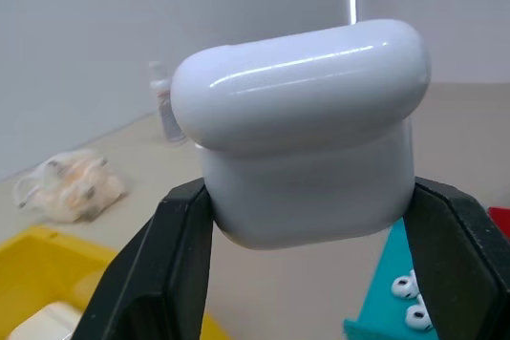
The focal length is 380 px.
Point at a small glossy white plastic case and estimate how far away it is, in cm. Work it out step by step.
Pixel: (302, 135)
Endpoints: (200, 156), (408, 120)
Span in pixels = sqrt((408 - 200)^2 + (156 - 120)^2) = 211 px
Physical span: about 4.4 cm
Distance = focal length * physical span / span in pixels = 380 * 4.4 / 211 = 7.9 cm
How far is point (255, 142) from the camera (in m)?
0.07
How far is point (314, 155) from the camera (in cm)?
7.9
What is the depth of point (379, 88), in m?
0.07
